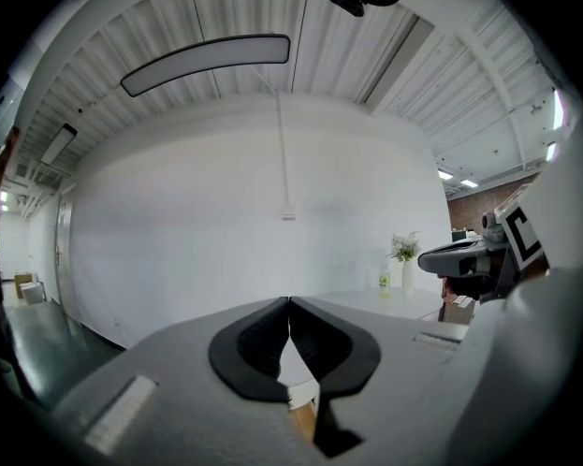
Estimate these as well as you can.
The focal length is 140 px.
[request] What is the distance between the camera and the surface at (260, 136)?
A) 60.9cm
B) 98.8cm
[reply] B
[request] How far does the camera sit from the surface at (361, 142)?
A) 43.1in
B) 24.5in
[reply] A
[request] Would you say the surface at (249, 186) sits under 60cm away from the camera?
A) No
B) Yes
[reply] A
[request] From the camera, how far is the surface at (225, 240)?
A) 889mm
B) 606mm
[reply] A
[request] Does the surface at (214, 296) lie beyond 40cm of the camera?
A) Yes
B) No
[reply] A
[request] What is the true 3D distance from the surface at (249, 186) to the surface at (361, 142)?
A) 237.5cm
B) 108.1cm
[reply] B
